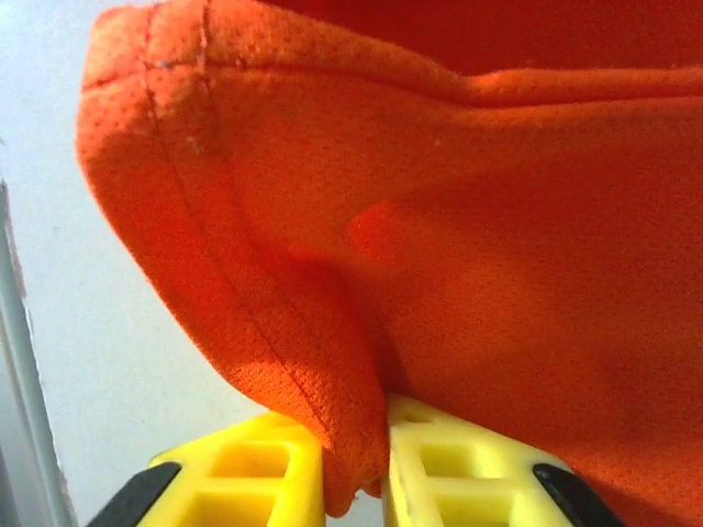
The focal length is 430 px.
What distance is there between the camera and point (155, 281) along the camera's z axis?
6.3cm

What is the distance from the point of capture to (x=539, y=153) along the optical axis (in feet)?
0.230

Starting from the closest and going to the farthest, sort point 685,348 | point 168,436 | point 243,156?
point 243,156 → point 685,348 → point 168,436

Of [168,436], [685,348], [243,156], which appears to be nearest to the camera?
[243,156]

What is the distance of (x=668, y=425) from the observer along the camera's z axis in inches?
3.37

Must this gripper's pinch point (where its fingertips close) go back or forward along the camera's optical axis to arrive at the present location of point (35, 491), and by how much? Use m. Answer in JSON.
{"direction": "forward", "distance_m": 0.023}

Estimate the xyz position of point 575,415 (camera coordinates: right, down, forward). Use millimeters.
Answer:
(46, 31, 87)

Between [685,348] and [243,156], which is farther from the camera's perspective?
[685,348]

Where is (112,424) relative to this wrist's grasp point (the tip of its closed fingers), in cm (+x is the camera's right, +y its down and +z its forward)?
(-6.1, 0.7, 1.4)

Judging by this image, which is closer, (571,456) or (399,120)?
(399,120)

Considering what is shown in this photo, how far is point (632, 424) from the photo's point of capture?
0.087 m

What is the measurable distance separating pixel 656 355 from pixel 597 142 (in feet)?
0.145

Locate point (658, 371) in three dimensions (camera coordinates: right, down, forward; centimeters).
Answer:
(6.1, 2.1, 8.4)

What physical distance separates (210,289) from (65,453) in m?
0.086

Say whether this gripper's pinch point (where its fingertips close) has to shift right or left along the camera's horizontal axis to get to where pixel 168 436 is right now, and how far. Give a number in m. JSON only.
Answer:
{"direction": "left", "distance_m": 0.046}

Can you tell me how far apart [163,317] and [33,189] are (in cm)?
4.2

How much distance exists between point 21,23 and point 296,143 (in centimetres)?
7.7

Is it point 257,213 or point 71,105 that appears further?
point 71,105

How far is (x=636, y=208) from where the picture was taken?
7.7 cm

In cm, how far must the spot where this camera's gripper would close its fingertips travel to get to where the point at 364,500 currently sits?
2.2

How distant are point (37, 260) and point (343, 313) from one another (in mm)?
79

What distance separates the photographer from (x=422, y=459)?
2.71 inches

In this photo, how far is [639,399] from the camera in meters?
0.086

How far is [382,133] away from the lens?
0.062 m

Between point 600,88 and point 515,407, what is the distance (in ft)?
0.201

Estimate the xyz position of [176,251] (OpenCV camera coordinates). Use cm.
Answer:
(-2.5, -0.2, 6.2)

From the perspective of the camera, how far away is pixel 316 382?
7.0cm
